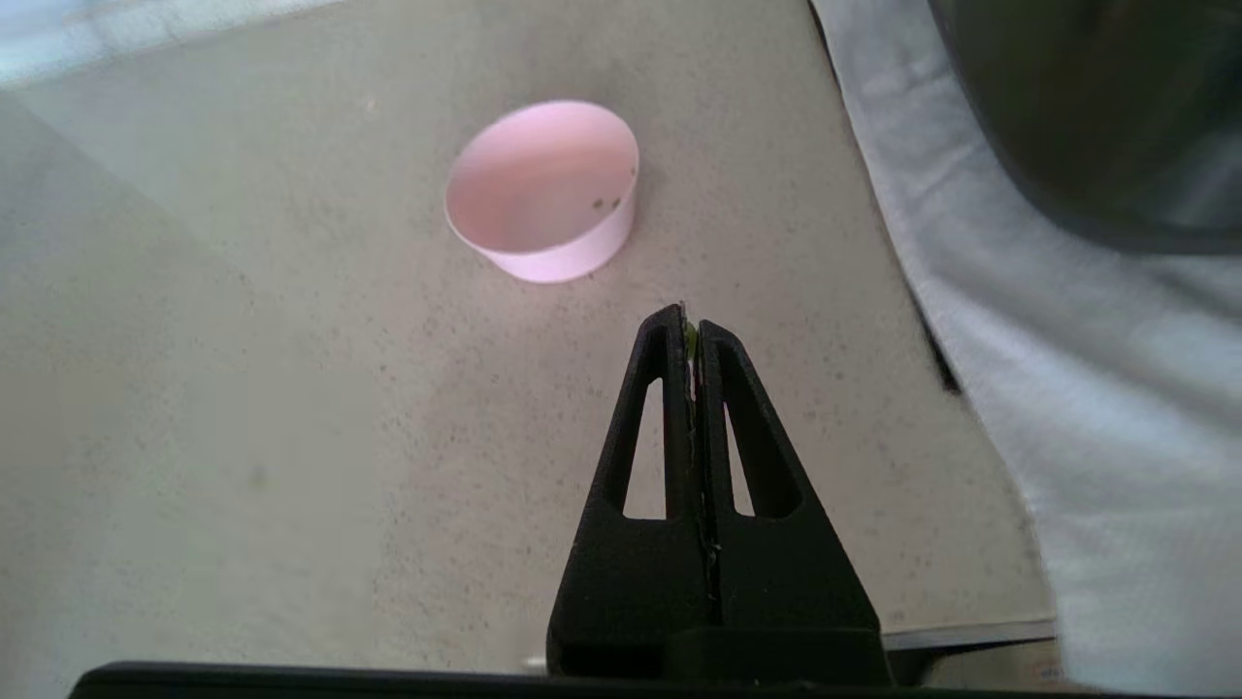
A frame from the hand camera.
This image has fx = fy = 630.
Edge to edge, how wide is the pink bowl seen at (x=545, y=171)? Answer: My estimate is 4.7 inches.
